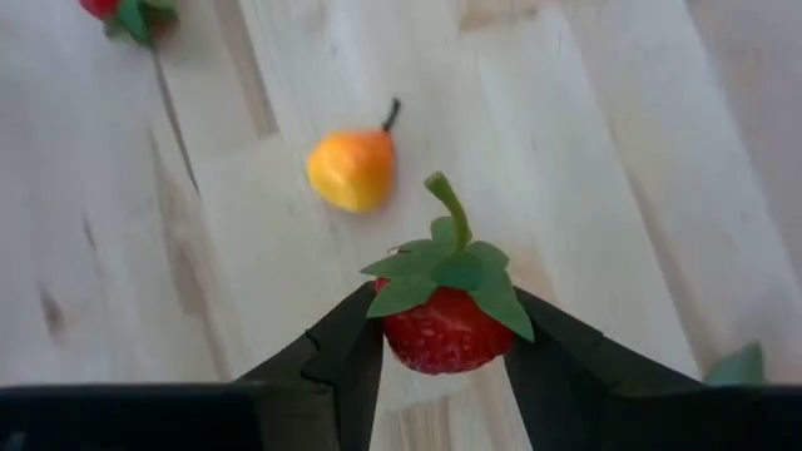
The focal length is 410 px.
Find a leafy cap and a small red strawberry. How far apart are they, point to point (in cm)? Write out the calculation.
Leafy cap: pixel (451, 273), depth ≈ 9.4 cm
Small red strawberry: pixel (441, 328), depth ≈ 8.7 cm
Gap in the image plane ≈ 1.1 cm
Depth gap = 9.4 - 8.7 = 0.7 cm
Straight-line distance = sqrt(gap in the image plane^2 + depth gap^2) = sqrt(1.1^2 + 0.7^2) = 1.3 cm
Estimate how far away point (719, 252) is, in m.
0.157
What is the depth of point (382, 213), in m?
0.170
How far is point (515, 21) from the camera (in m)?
0.168
